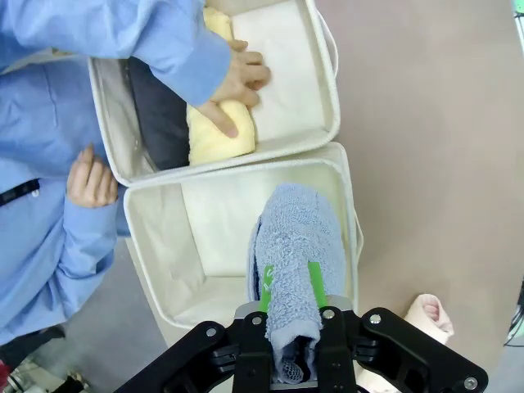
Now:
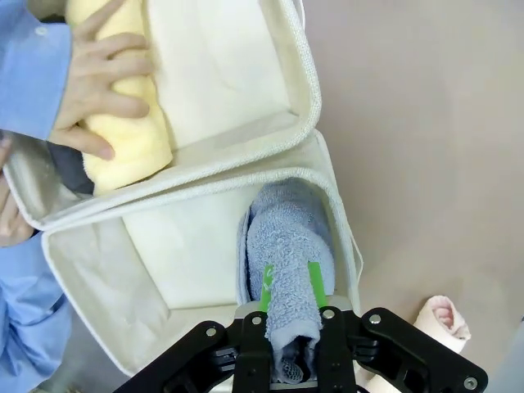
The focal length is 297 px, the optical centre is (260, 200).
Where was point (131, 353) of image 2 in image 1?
[170, 302]
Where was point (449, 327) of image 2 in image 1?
[436, 321]
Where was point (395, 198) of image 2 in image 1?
[395, 204]
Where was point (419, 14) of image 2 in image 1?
[426, 65]
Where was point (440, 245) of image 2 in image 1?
[430, 248]
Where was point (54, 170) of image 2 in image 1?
[141, 146]
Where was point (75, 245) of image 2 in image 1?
[147, 205]
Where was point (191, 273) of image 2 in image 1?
[229, 246]
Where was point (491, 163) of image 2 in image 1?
[477, 185]
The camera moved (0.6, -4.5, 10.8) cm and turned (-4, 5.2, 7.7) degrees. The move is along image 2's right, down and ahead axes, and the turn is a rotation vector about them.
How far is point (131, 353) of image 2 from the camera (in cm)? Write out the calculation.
In image 1: (170, 302)
Lens distortion: too large to triangulate
Depth by eye: about 31.5 cm
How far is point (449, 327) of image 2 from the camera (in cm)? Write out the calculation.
In image 1: (436, 321)
Lens distortion: too large to triangulate
Depth by eye: about 32.6 cm
